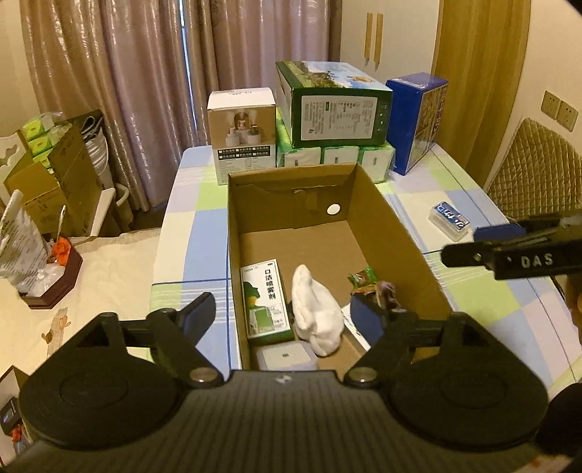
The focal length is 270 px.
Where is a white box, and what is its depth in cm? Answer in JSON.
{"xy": [241, 117], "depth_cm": 48.9}
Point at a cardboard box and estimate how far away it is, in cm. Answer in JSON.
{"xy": [279, 219], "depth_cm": 48.0}
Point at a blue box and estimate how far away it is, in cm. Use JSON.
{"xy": [419, 94], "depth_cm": 48.1}
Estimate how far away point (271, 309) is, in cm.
33.7
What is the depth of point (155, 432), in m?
0.038
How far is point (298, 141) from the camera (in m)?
0.512
